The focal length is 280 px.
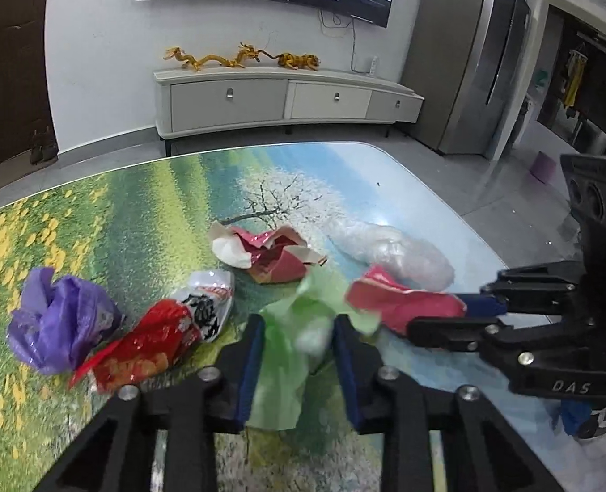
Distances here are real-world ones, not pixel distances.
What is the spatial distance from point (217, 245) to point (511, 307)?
19.0cm

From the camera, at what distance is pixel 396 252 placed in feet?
0.533

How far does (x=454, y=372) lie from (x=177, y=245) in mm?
211

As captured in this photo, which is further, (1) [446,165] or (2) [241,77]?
(1) [446,165]

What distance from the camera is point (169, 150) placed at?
1.131 m

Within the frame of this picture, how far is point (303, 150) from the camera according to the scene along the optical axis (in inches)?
12.77

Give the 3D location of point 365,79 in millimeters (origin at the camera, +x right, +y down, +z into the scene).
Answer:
(401, -1070, 1497)

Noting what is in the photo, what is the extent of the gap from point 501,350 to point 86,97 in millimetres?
1632

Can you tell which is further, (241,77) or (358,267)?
(241,77)

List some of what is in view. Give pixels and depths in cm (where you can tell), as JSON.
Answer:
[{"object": "wrapper", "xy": [397, 302], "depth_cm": 13.8}, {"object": "landscape-print table", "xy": [13, 397]}, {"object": "red snack packet", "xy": [147, 347], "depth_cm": 10.4}, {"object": "light green plastic bag", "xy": [289, 377], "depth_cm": 10.7}, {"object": "purple bag", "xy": [57, 324]}, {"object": "TV cabinet", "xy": [281, 101], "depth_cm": 126.8}]

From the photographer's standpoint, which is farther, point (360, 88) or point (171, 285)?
point (360, 88)

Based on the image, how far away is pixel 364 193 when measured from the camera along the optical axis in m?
0.277

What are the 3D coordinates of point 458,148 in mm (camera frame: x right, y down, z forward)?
(1272, -802, 1893)

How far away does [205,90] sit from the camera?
1.022 m

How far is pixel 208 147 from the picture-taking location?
1.253 metres

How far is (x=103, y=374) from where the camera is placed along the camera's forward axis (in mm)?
96

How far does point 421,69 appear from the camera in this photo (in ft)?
5.500

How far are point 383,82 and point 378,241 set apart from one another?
73.60 inches
